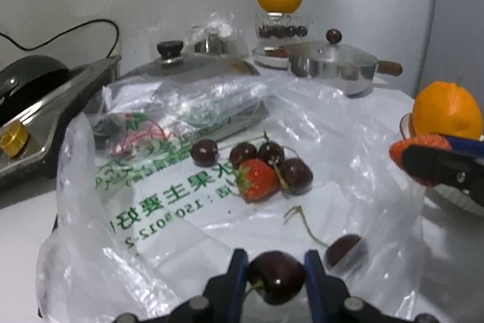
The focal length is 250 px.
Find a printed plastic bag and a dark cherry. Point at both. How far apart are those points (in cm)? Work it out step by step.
Printed plastic bag: pixel (149, 223), depth ≈ 18.8 cm
Dark cherry: pixel (276, 274), depth ≈ 10.4 cm
Offset in the image plane ≈ 10.6 cm
Depth offset = 18.8 − 10.4 = 8.4 cm
Total distance = √(offset in the image plane² + depth offset²) = √(10.6² + 8.4²) = 13.5 cm
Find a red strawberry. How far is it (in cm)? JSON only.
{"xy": [428, 140], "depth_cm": 12.1}
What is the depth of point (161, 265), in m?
0.160
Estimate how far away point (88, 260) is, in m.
0.119
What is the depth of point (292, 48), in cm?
37.4
